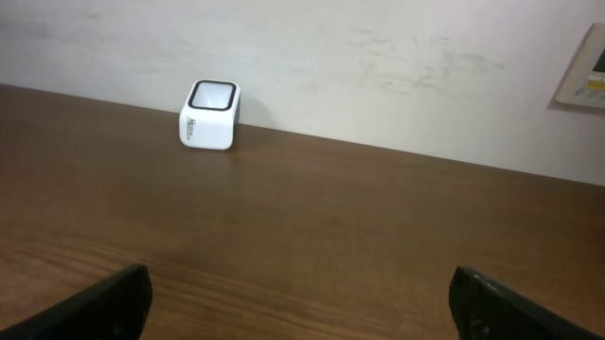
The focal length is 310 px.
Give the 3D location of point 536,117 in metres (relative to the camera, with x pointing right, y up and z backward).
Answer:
(0.424, 0.094, -0.555)

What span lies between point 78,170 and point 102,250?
0.188 metres

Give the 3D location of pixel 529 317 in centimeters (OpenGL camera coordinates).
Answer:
(4.7, -3.1, -6.4)

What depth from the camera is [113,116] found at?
0.612 meters

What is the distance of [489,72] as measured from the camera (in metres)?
0.532

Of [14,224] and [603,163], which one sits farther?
[603,163]

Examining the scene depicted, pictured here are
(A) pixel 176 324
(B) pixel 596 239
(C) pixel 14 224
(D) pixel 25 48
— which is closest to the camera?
(A) pixel 176 324

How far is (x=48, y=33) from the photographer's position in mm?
623

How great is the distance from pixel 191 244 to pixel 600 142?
2.334ft

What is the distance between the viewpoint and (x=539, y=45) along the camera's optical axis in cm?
50.2

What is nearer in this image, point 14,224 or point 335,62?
point 14,224

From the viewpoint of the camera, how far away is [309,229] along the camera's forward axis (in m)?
0.382

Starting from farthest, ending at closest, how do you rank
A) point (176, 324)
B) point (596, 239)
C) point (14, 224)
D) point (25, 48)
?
point (25, 48) > point (596, 239) > point (14, 224) > point (176, 324)

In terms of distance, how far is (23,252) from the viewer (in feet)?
0.983

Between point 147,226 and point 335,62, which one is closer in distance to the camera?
point 147,226

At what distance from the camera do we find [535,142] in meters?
0.576

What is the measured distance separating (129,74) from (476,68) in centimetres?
67.6

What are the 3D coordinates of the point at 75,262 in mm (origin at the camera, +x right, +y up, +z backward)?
(-223, -91, -296)

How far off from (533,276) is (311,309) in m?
0.271

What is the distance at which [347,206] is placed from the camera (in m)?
0.433

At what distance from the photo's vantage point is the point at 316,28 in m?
0.542

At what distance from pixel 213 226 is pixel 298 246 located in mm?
104

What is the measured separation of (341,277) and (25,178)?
1.413 ft
